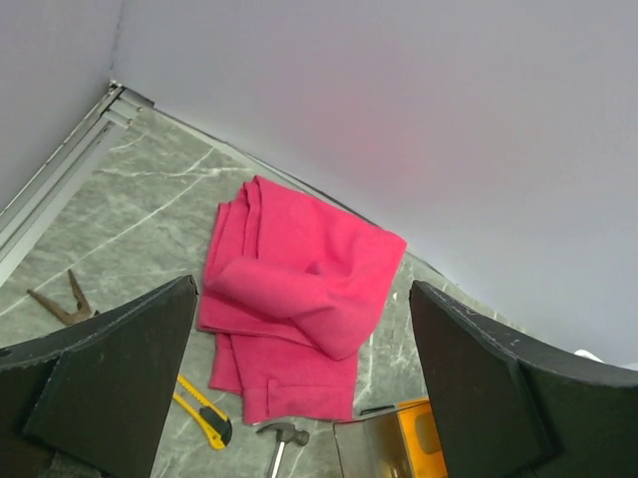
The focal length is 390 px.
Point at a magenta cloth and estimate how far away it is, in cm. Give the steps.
Pixel: (322, 254)
Endpoints: (250, 422), (320, 201)
Span in pixels = sqrt((320 - 250)^2 + (422 - 201)^2) = 232 px
True span: about 33.8 cm
Distance from the camera = focal length * true span / span in pixels = 390 * 33.8 / 232 = 56.8 cm
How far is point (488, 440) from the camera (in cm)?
8.2
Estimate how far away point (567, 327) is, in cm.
83.8
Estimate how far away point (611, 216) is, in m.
0.581
